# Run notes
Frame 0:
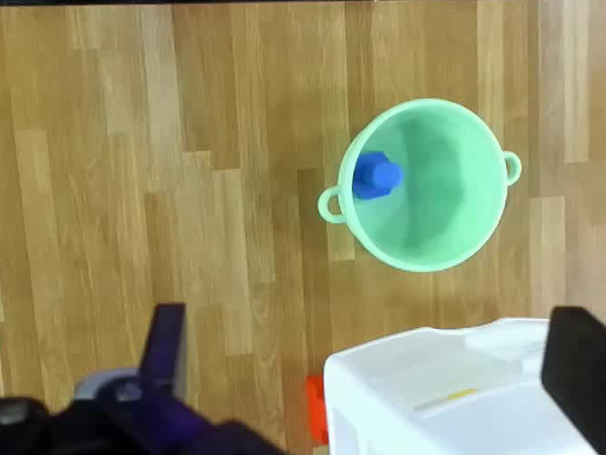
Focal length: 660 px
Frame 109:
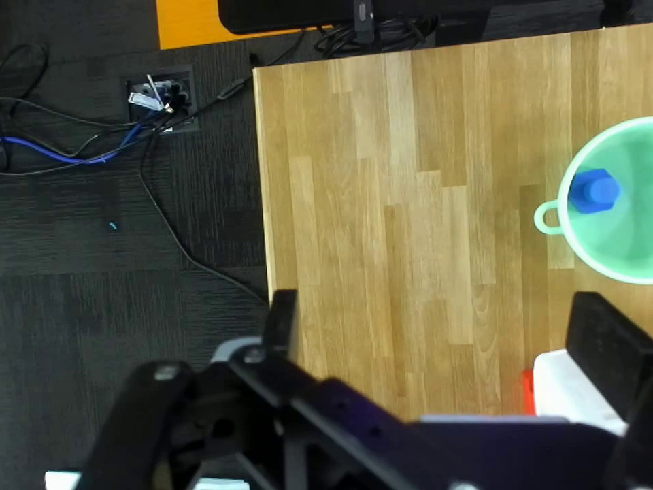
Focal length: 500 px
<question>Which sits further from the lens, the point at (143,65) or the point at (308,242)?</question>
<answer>The point at (143,65)</answer>
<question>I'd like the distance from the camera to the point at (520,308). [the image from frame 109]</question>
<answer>About 22.0 in</answer>
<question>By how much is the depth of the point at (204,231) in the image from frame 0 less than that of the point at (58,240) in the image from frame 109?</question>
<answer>36.3 in</answer>
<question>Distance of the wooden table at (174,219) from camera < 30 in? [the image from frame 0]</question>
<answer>Yes</answer>
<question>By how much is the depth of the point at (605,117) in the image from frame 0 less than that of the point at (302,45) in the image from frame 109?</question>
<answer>23.1 in</answer>
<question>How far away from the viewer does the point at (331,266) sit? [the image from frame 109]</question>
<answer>About 23.5 in</answer>
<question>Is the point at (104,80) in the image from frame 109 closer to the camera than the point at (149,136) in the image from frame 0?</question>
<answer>No</answer>
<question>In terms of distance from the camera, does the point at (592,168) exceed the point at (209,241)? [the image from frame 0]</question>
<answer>Yes</answer>
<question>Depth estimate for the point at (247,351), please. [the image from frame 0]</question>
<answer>About 25.7 in</answer>
